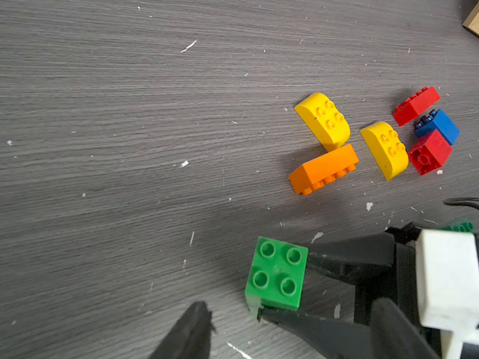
What distance separates the green brick from the camera in centimetres? No need to be exact. Tell me briefly.
=> Around 17 cm.
